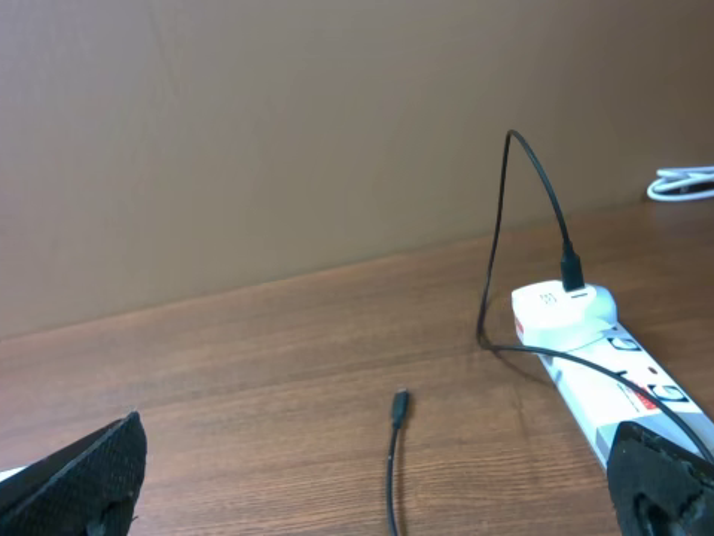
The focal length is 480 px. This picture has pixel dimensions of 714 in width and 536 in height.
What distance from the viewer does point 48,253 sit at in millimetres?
662

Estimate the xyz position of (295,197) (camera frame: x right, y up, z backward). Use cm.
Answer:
(-7.6, 8.8, -60.6)

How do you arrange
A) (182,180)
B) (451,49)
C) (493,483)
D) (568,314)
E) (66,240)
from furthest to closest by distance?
(66,240) > (182,180) > (451,49) > (568,314) > (493,483)

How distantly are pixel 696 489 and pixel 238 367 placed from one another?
0.45 meters

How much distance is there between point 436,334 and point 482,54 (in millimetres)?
312

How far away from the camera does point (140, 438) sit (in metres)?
0.10

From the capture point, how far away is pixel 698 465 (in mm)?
71

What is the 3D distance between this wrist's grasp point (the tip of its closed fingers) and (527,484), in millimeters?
231

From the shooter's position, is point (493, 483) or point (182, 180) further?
point (182, 180)

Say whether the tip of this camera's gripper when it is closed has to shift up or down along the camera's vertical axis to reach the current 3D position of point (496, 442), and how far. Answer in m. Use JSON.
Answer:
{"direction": "down", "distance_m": 0.081}

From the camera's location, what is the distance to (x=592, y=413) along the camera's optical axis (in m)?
0.29

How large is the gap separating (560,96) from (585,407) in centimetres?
38.0

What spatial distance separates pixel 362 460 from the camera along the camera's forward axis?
33.3 cm

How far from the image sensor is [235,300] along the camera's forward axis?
63.2 centimetres

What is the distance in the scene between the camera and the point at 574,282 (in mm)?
341

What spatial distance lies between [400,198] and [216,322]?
270mm

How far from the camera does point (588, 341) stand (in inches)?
13.12

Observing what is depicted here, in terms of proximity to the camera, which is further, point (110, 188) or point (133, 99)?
point (110, 188)

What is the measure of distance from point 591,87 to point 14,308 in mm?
816

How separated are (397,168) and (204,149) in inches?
9.20

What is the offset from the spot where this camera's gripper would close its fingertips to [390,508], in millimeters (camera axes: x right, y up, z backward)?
(17, -111, -197)

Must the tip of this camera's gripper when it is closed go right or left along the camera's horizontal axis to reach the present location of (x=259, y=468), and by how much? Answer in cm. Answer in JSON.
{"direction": "left", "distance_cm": 7.4}

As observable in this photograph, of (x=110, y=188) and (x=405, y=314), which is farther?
(x=110, y=188)

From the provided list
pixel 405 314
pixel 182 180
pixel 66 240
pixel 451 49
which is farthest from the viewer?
pixel 66 240

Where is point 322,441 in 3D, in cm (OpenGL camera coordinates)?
(-2.6, -12.9, -36.0)

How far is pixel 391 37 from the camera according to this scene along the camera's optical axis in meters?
0.52

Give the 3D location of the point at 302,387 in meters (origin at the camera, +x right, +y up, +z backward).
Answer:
(-0.047, -0.105, -0.425)
